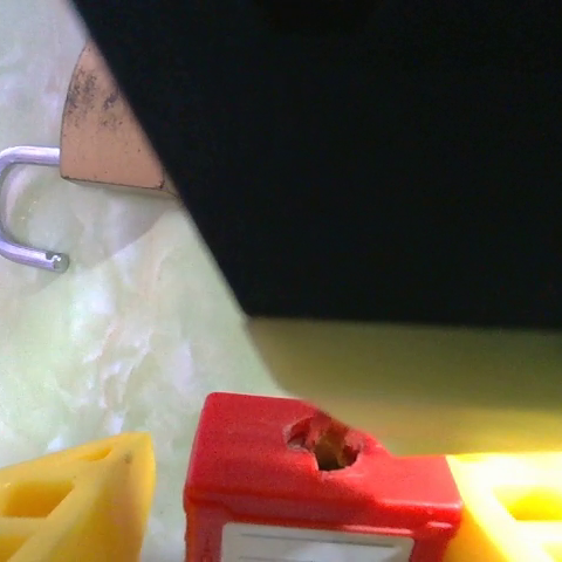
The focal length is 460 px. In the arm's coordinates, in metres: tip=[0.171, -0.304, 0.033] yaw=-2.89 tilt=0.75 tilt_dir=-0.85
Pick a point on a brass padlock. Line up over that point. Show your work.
Brass padlock: pixel (103, 129)
Spot straight below the gripper: (278, 424)
Gap right in the image: about -0.053 m
Gap up in the image: about 0.075 m
Image right, in the arm's axes = (cos(yaw), sin(yaw)) = (cos(-2.89), sin(-2.89)) = (-0.969, -0.249)
Image up, in the arm's axes = (-sin(yaw), cos(yaw)) = (0.249, -0.969)
Move = gap right * image right + gap up * image up = -0.053 * (-0.969, -0.249) + 0.075 * (0.249, -0.969) = (0.070, -0.059) m
New position = tip + move = (0.171, -0.304) + (0.070, -0.059) = (0.241, -0.363) m
Distance to move = sqrt(0.070^2 + (-0.059)^2) = 0.092 m
Already lined up (within 0.02 m)? 0.092 >= 0.02, so no
